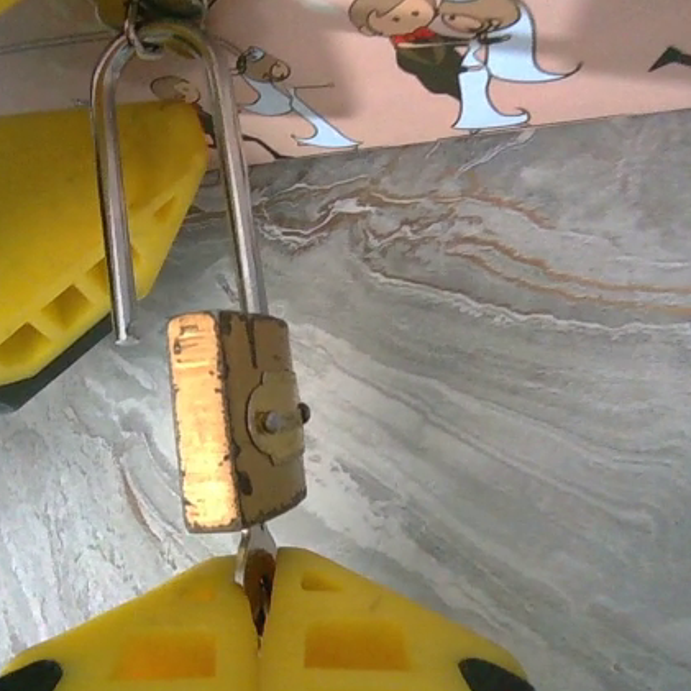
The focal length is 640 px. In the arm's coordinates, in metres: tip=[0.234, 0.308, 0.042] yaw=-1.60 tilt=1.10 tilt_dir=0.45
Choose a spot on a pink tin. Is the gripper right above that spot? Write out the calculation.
Pink tin: pixel (631, 20)
Where the gripper would land: (359, 602)
Gap right in the image ≈ 0.066 m
Gap up in the image ≈ 0.064 m
Image right, in the arm's axes = (cos(yaw), sin(yaw)) = (cos(-1.60), sin(-1.60)) = (-0.029, -1.000)
Image up, in the arm's axes = (-sin(yaw), cos(yaw)) = (1.000, -0.029)
Move = gap right * image right + gap up * image up = 0.066 * (-0.029, -1.000) + 0.064 * (1.000, -0.029) = (0.062, -0.068) m
New position = tip + move = (0.234, 0.308) + (0.062, -0.068) = (0.296, 0.240) m
Distance to move = sqrt(0.062^2 + (-0.068)^2) = 0.092 m
Lined up (within 0.02 m)? 0.092 >= 0.02, so no
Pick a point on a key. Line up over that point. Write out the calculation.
Key: pixel (253, 552)
Where the gripper would land: (359, 602)
Gap right in the image ≈ 0.006 m (measured in the arm's xy plane; from this camera angle, the point appears left of the landing spot)
Gap up in the image ≈ 0.004 m
Image right, in the arm's axes = (cos(yaw), sin(yaw)) = (cos(-1.60), sin(-1.60)) = (-0.029, -1.000)
Image up, in the arm's axes = (-sin(yaw), cos(yaw)) = (1.000, -0.029)
Move = gap right * image right + gap up * image up = 0.006 * (-0.029, -1.000) + 0.004 * (1.000, -0.029) = (0.004, -0.006) m
New position = tip + move = (0.234, 0.308) + (0.004, -0.006) = (0.238, 0.302) m
Distance to move = sqrt(0.004^2 + (-0.006)^2) = 0.007 m
Lined up to begin with (within 0.02 m)? 0.007 < 0.02, so yes
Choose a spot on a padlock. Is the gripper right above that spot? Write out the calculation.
Padlock: pixel (235, 422)
Where the gripper would land: (359, 602)
Gap right in the image ≈ 0.016 m (measured in the arm's xy plane; from this camera angle, the point appears left of the landing spot)
Gap up in the image ≈ 0.016 m
Image right, in the arm's axes = (cos(yaw), sin(yaw)) = (cos(-1.60), sin(-1.60)) = (-0.029, -1.000)
Image up, in the arm's axes = (-sin(yaw), cos(yaw)) = (1.000, -0.029)
Move = gap right * image right + gap up * image up = 0.016 * (-0.029, -1.000) + 0.016 * (1.000, -0.029) = (0.016, -0.016) m
New position = tip + move = (0.234, 0.308) + (0.016, -0.016) = (0.250, 0.292) m
Distance to move = sqrt(0.016^2 + (-0.016)^2) = 0.023 m
Lined up (within 0.02 m)? 0.023 >= 0.02, so no
